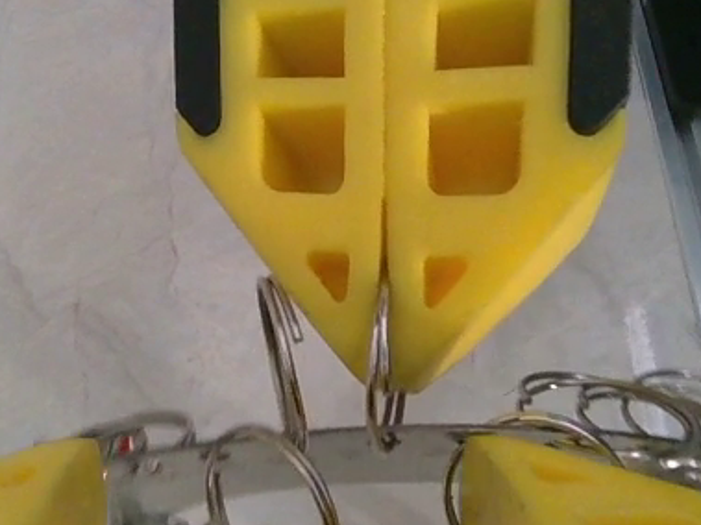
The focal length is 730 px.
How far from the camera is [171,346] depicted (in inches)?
13.04

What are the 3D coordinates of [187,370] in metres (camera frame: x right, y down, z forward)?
(-0.073, 0.048, 0.326)

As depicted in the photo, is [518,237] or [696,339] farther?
[696,339]

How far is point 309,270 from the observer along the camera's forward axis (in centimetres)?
8.6

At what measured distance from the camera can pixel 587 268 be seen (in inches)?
13.39

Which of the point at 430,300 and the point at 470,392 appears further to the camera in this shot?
the point at 470,392

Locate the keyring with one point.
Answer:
(383,396)

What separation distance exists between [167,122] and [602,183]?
347 mm

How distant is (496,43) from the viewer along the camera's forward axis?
0.083 metres

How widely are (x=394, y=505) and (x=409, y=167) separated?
237 millimetres

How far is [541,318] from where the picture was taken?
1.082 feet

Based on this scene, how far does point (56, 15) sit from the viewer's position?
44.4 centimetres

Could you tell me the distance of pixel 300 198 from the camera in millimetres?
84

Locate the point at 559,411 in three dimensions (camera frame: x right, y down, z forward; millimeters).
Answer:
(84, 60, 311)

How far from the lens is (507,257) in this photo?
0.082 metres

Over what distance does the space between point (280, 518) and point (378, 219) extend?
23.9cm

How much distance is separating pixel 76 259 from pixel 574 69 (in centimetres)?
32.2

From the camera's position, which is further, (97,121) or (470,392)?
(97,121)
